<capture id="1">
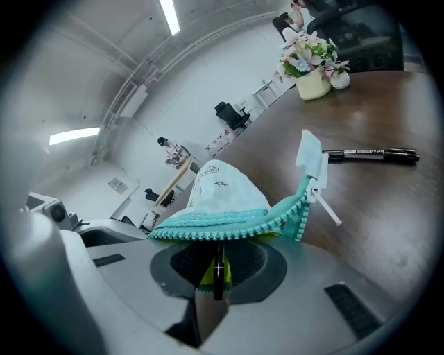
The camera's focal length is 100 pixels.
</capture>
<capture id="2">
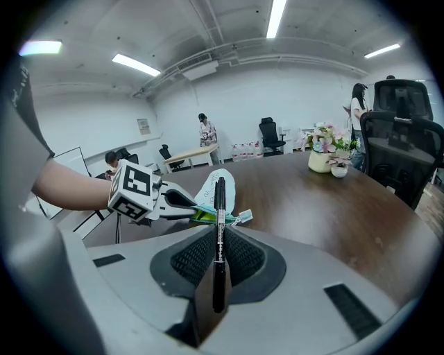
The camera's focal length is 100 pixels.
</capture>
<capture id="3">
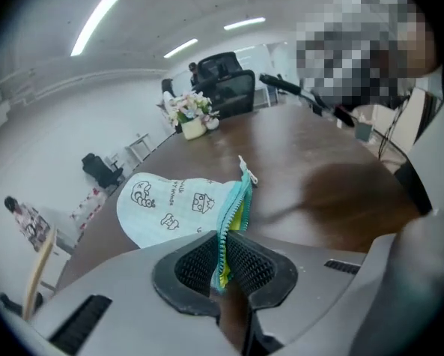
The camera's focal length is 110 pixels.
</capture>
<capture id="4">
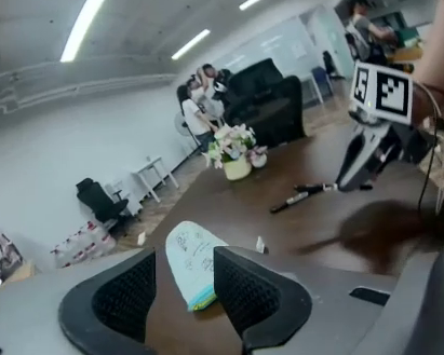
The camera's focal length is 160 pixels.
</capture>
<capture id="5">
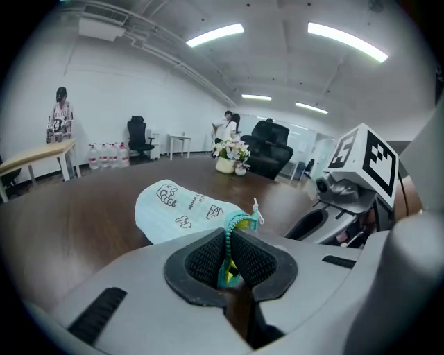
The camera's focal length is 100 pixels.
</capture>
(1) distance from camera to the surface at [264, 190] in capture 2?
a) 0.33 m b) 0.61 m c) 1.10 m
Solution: a) 0.33 m
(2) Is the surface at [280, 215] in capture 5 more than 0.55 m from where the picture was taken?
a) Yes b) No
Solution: b) No
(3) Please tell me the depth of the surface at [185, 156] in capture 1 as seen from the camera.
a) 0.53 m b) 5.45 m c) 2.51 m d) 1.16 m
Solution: c) 2.51 m
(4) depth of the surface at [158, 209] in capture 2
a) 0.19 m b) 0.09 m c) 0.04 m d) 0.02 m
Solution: a) 0.19 m
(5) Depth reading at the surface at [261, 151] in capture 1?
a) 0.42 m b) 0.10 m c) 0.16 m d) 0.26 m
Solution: d) 0.26 m
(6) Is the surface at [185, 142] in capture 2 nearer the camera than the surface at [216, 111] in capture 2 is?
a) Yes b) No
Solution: b) No
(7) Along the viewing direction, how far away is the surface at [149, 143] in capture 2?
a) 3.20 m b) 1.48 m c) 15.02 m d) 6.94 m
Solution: a) 3.20 m
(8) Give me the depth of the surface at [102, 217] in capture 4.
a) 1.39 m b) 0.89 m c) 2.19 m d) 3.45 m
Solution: c) 2.19 m
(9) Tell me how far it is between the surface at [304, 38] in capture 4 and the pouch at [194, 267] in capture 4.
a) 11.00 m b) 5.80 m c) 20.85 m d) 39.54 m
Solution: b) 5.80 m
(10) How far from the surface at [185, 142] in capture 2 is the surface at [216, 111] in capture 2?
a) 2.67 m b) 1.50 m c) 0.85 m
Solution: b) 1.50 m
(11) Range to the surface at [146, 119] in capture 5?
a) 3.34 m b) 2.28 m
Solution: b) 2.28 m
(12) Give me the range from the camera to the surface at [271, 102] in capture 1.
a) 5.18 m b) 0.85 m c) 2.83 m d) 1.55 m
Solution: c) 2.83 m
